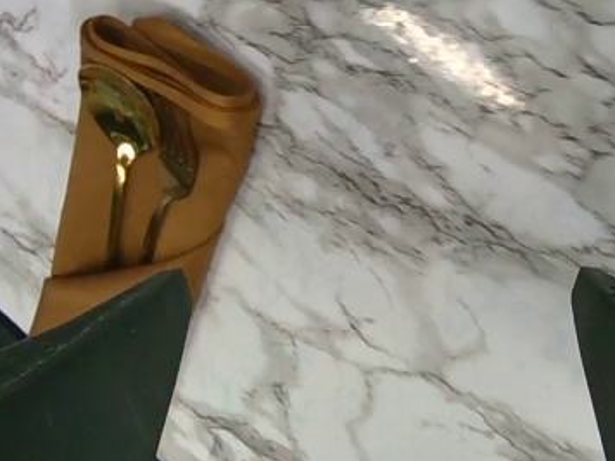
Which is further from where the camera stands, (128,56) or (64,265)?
(64,265)

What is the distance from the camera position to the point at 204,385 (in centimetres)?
38.5

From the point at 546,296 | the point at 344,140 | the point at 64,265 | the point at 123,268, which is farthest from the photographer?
the point at 64,265

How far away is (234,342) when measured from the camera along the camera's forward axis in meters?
0.357

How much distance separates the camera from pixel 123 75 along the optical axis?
28.8cm

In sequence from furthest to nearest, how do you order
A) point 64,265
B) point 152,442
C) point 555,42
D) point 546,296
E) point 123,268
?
point 64,265
point 123,268
point 546,296
point 555,42
point 152,442

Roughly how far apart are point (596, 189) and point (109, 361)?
16.8 centimetres

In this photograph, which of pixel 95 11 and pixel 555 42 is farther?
pixel 95 11

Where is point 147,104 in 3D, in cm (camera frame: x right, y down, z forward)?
(-6.6, -5.3, 29.5)

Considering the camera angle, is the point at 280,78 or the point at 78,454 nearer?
the point at 78,454

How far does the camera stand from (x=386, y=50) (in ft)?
0.803

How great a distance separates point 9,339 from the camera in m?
0.491

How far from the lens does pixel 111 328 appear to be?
4.65 inches

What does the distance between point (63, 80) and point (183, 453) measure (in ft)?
0.730

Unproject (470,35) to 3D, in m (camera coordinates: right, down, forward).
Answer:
(0.056, -0.067, 0.224)

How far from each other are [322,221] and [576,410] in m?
0.128

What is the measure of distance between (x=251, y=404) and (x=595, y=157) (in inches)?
8.98

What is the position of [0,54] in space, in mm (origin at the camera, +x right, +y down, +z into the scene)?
(-159, -93, 375)

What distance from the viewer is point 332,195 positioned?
0.934 feet

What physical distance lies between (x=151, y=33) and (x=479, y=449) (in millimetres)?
226

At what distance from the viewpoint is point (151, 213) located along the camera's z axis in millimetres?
331

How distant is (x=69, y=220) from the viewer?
362mm
